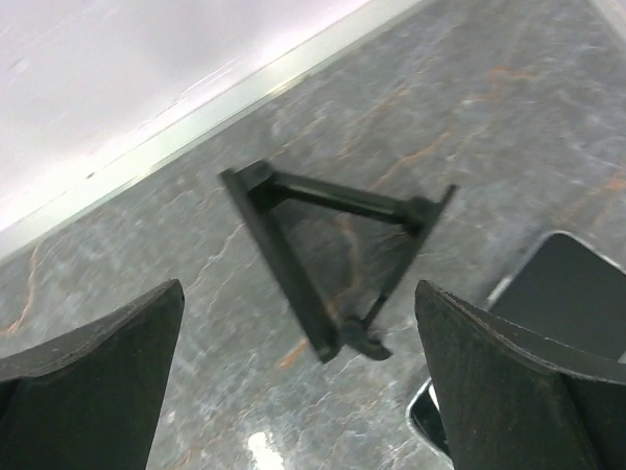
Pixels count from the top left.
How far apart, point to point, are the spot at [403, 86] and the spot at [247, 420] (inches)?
9.7 inches
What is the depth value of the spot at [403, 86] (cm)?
28.1 centimetres
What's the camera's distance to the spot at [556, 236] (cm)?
24.3 centimetres
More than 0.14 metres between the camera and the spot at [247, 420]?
yes
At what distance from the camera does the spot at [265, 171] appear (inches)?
8.8 inches
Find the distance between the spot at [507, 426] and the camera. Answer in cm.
8.4 centimetres
